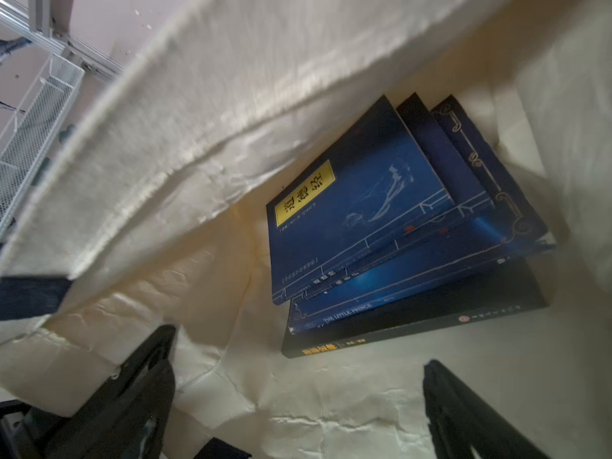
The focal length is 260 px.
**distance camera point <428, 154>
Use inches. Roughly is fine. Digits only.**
8

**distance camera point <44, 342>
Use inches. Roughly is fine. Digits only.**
6

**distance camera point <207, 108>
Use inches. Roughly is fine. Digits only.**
3

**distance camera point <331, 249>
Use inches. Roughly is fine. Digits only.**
10

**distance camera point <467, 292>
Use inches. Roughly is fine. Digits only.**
7

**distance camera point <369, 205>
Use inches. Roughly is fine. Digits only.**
9

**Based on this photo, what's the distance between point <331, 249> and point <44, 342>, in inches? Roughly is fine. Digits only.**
8

